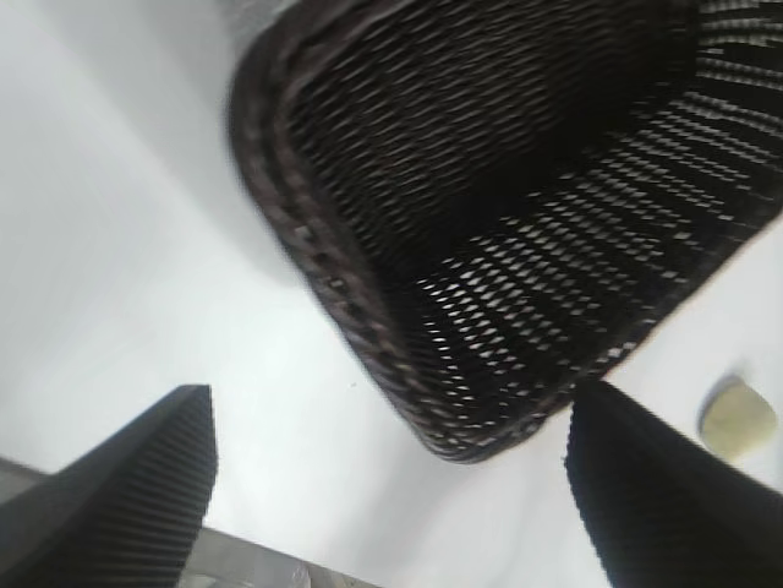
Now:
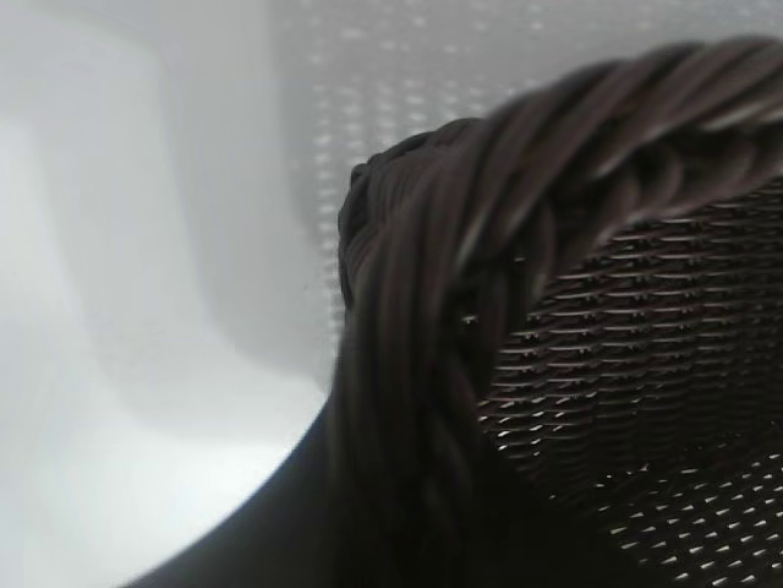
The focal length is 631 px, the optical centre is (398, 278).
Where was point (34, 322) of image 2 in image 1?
[123, 181]
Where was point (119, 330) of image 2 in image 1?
[183, 185]
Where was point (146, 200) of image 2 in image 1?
[196, 82]
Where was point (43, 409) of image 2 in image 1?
[133, 250]
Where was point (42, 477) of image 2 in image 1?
[135, 303]
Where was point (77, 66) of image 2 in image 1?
out of view
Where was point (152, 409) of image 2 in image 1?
[210, 248]
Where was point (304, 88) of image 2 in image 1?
out of view
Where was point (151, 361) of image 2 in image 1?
[207, 210]
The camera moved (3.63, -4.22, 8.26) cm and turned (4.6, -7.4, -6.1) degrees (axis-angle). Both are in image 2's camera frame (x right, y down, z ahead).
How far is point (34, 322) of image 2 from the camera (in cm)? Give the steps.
Match in image 1: (123, 181)
Lens distortion: small
Without the rotation = (123, 181) rotated by (-4.6, 7.4, 6.1) degrees = (226, 213)
Shift in x = 226 − 34 = 192 px
Pixels from centre = 226 − 398 = -172 px
Depth = (focal length × move right − pixels from centre × move ahead) / shift = (631 × 3.63 − (-172) × 8.26) / 192 = (2290.53 − (-1420.72)) / 192 = 3711.25 / 192 = 19.3 cm
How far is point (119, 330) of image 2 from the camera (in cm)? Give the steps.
Match in image 1: (183, 185)
Lens distortion: small
Without the rotation = (183, 185) rotated by (-4.6, 7.4, 6.1) degrees = (280, 221)
Shift in x = 280 − 119 = 161 px
Pixels from centre = 280 − 398 = -118 px
Depth = (focal length × move right − pixels from centre × move ahead) / shift = (631 × 3.63 − (-118) × 8.26) / 161 = (2290.53 − (-974.68)) / 161 = 3265.21 / 161 = 20.3 cm
